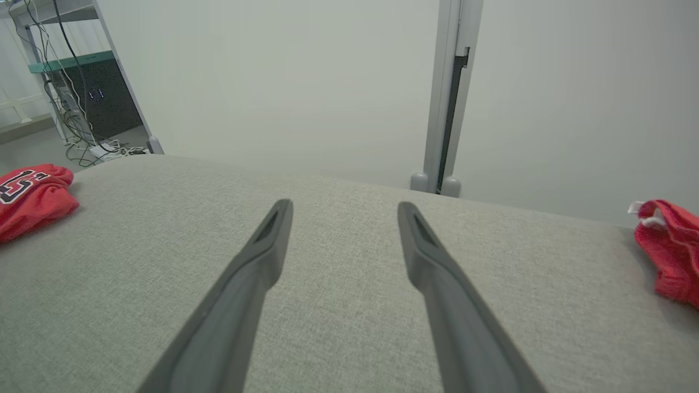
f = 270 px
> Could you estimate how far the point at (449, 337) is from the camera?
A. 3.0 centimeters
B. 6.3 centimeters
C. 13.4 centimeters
B.
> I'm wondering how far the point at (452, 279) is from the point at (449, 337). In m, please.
0.015 meters
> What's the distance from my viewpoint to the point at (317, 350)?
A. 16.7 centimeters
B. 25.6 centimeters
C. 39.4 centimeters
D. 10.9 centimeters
A.
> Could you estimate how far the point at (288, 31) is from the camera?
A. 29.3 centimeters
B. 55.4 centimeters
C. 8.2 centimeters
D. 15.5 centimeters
B.
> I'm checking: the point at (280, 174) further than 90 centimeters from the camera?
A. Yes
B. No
B.
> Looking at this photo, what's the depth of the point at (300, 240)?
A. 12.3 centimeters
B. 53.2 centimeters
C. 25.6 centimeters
C.
